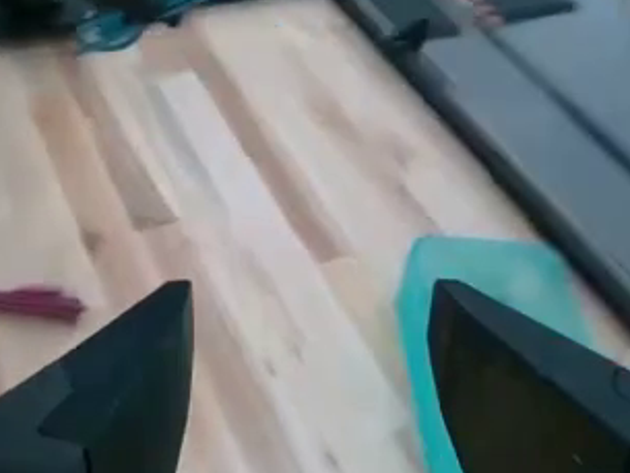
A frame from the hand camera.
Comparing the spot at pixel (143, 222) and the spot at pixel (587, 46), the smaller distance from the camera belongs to the spot at pixel (143, 222).
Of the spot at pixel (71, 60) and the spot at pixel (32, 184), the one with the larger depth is the spot at pixel (71, 60).
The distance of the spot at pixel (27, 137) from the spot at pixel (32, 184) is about 6.0 centimeters.
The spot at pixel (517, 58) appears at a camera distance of 243.1 centimeters.
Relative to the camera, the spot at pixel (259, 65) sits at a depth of 73.2 centimeters.
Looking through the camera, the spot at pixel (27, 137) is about 59.5 centimeters away.
